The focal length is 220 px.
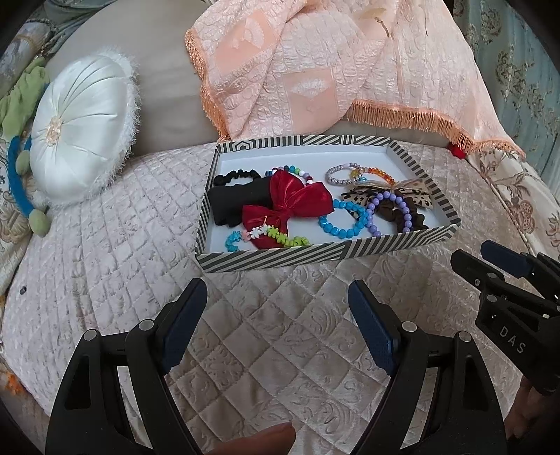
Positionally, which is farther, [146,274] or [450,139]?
[450,139]

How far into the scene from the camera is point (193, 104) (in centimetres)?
40.1

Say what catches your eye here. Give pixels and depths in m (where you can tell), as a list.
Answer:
- red bow (298, 203): 0.246 m
- black scrunchie (235, 203): 0.240 m
- leopard bow (419, 198): 0.262 m
- purple bead bracelet (389, 212)
- round white satin cushion (81, 130)
- shallow black-and-white striped tray (315, 253): 0.207 m

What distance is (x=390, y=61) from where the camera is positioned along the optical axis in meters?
0.299

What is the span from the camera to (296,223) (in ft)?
0.849

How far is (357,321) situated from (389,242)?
0.141 metres

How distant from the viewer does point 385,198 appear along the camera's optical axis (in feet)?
0.833

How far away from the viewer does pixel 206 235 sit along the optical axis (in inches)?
9.25

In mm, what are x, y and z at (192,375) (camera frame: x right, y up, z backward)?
(-74, -127, -146)

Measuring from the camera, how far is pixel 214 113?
1.264 feet

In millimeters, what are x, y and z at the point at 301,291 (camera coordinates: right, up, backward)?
(23, -61, -205)

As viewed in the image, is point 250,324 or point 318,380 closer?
point 318,380

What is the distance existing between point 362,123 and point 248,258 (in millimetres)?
386

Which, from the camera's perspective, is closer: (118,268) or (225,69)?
(118,268)

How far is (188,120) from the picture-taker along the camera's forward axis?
428 mm

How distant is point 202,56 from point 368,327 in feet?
1.677

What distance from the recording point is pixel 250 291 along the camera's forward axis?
0.678ft

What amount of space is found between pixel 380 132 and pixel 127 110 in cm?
55.0
